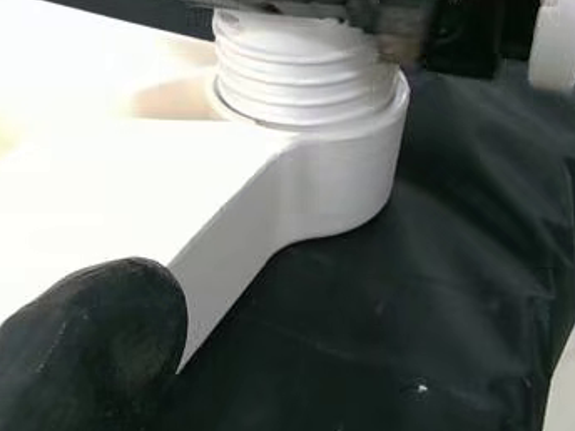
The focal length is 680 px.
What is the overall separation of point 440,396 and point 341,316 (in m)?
0.035

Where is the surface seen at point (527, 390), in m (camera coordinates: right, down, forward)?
(0.065, 0.048, 0.181)

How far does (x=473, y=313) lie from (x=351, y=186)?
5.3 cm

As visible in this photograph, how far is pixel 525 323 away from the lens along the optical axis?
19.9cm

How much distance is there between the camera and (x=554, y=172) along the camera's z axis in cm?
24.2

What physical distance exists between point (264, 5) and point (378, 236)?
0.093m

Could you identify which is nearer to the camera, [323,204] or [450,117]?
[323,204]

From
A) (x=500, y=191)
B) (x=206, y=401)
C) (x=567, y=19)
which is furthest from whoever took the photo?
(x=500, y=191)

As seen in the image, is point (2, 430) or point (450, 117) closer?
point (2, 430)

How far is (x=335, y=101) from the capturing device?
6.83 inches

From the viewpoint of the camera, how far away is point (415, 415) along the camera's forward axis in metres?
0.172

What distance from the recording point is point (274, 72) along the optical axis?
16.9 cm

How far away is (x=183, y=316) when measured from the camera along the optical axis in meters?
0.104

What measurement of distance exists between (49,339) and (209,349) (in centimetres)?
11.4

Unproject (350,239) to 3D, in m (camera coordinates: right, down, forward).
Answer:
(0.020, 0.008, 0.216)

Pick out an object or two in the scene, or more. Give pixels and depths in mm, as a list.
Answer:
- threaded socket [305,92]: 171 mm

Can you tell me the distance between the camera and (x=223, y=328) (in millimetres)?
188

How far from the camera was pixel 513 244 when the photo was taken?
22.0cm
